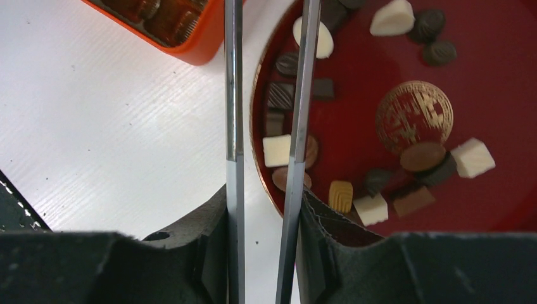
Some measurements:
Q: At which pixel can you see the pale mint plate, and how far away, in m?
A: I don't see a pale mint plate.
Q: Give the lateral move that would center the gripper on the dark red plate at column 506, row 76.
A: right: 0.216 m
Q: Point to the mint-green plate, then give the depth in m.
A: I don't see any mint-green plate in this image.
